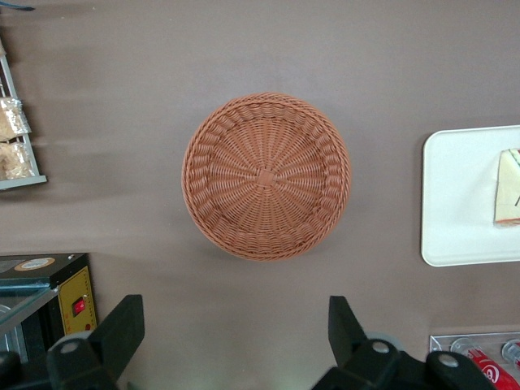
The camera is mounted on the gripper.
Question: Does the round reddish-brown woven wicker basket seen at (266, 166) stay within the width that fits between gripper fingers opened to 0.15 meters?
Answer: no

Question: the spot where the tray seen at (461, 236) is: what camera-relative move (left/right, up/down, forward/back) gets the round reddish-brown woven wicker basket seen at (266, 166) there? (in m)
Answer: right by 0.385, down by 0.132, forward by 0.032

